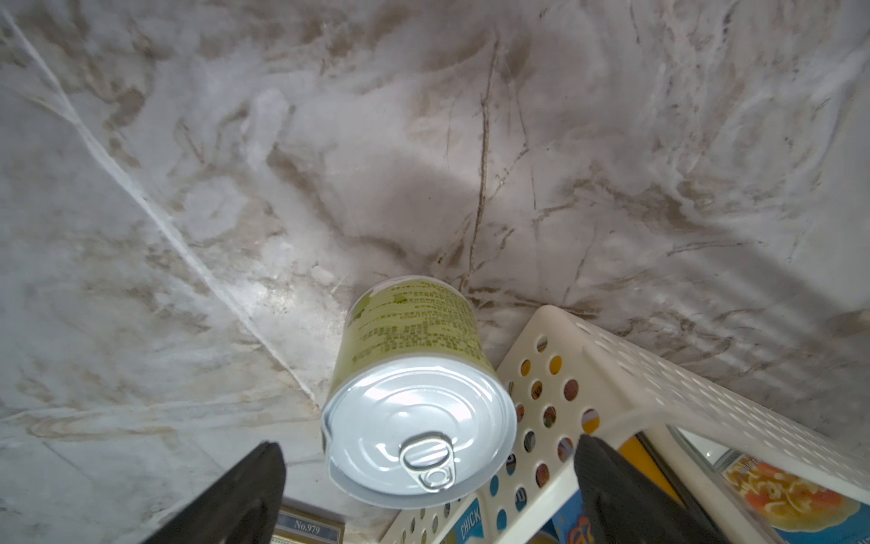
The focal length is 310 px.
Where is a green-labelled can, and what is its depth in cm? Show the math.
Pixel: (418, 422)
Edges: (325, 404), (497, 379)
Span in pixels = √((497 - 325)² + (404 - 379)²) = 174 px
True span ≈ 5.9 cm
Depth = focal length · true span / span in pixels = 310 · 5.9 / 174 = 10.5 cm
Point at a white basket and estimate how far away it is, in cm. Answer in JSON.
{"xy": [641, 393], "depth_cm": 9.8}
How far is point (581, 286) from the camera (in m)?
0.16
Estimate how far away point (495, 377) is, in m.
0.10
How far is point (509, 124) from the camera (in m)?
0.13
